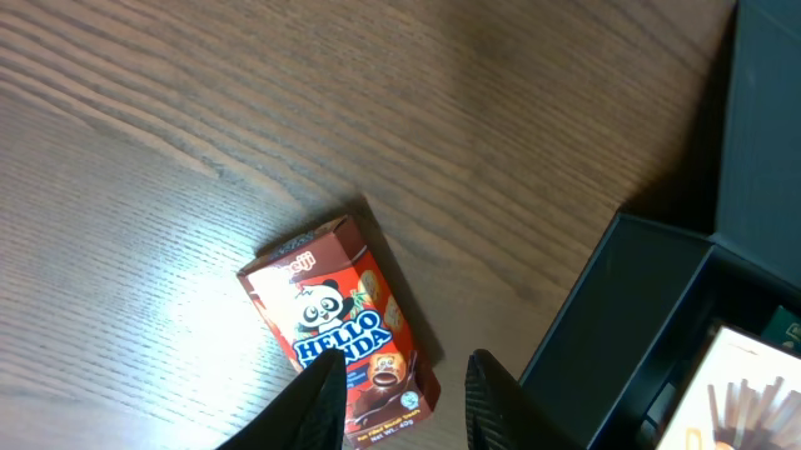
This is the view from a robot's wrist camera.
the red Hello Panda box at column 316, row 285 horizontal side vs hand: left
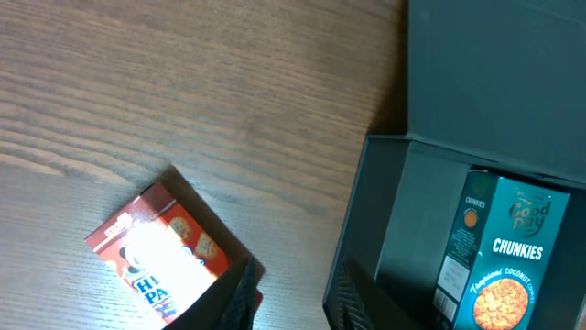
the box at column 509, row 214 horizontal side vs hand: right
